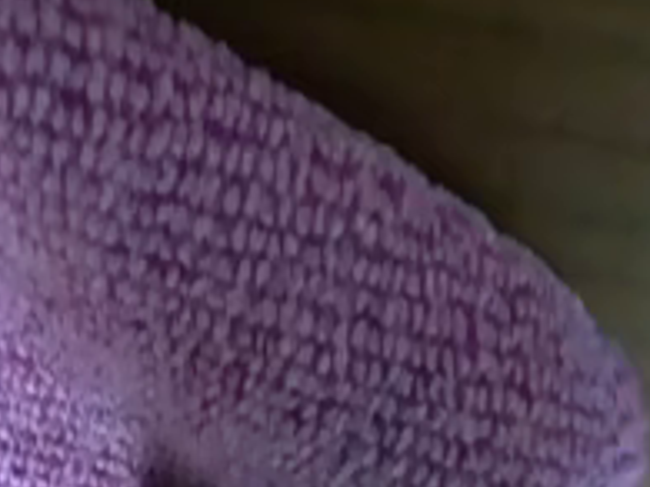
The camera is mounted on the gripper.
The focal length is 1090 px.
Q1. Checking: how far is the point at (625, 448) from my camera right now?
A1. 92 millimeters

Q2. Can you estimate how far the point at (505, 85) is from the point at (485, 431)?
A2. 28 millimeters

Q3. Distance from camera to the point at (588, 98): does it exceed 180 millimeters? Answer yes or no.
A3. no

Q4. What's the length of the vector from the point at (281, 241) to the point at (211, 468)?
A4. 21 millimeters

